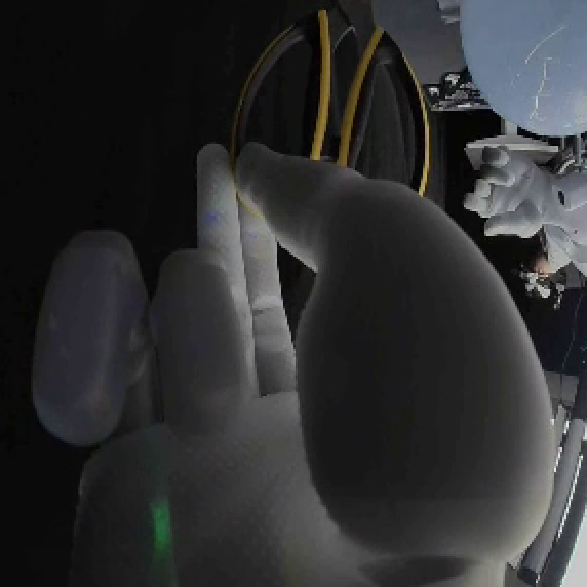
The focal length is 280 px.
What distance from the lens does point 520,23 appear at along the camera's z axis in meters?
0.122

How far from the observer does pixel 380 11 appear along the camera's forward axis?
0.305 meters

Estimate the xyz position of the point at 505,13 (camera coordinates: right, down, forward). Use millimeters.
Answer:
(165, -172, 128)

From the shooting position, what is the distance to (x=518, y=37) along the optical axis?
13.0cm

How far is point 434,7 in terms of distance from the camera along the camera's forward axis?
27.7 centimetres

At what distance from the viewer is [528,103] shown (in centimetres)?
16.0

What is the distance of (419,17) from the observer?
0.306 metres

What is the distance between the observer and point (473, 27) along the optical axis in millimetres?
163

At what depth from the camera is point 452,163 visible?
225.5 centimetres

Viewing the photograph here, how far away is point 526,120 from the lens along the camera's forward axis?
17.6 centimetres
